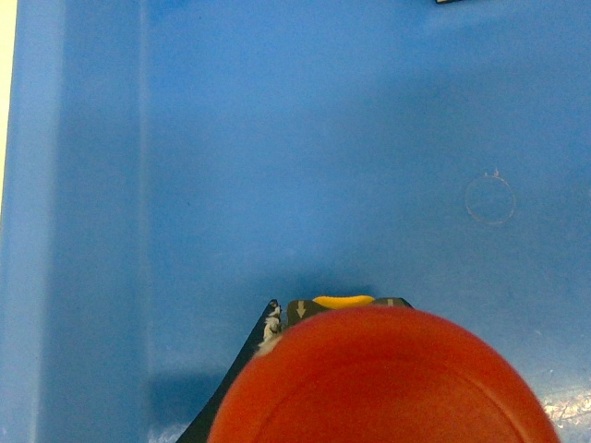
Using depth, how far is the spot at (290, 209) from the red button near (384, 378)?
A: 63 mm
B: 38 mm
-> A
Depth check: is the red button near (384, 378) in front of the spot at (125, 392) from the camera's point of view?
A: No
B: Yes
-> B
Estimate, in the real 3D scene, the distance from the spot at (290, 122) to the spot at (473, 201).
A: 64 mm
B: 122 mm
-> A
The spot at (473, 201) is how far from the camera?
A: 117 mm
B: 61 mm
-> A
